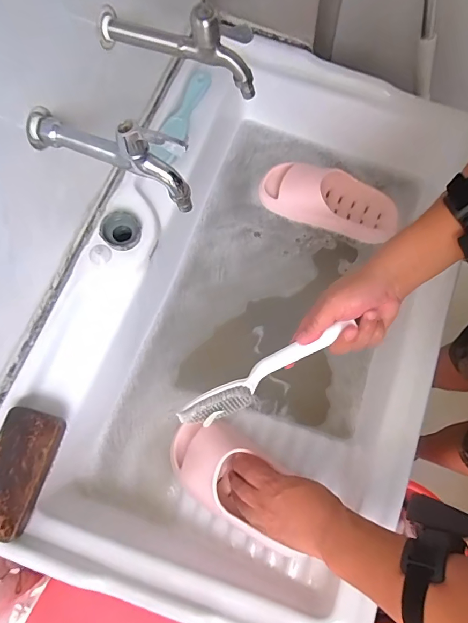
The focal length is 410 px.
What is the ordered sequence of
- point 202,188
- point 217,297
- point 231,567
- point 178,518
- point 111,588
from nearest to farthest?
point 111,588 → point 231,567 → point 178,518 → point 217,297 → point 202,188

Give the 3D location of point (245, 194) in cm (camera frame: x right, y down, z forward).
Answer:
(2.4, -20.9, 75.3)

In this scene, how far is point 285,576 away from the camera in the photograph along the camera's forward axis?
49.5cm

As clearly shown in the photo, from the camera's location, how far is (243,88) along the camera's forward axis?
1.602 ft

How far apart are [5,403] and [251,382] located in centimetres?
30.0

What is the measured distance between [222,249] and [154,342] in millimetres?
192

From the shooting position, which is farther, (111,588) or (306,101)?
(306,101)

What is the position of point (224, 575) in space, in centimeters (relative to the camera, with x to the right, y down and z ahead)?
(-1.0, 32.9, 48.8)

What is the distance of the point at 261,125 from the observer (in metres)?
0.785

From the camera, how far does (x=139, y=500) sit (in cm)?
57.9

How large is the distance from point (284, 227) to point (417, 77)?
45.3 centimetres

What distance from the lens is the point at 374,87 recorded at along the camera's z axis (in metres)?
0.703

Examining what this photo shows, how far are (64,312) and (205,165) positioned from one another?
0.380m

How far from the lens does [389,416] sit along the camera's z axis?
53.6 centimetres

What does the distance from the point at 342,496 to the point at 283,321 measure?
0.274 metres

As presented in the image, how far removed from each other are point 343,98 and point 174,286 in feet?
1.432

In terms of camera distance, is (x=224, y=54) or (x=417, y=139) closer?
(x=224, y=54)

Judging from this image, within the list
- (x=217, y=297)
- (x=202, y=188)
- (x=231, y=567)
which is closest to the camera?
(x=231, y=567)

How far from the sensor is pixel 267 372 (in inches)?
19.49

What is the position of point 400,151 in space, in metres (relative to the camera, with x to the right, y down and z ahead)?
(0.305, -0.287, 0.733)

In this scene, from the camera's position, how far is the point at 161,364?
0.643 metres

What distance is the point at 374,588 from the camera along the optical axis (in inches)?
13.31

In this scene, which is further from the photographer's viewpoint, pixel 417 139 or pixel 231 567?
pixel 417 139
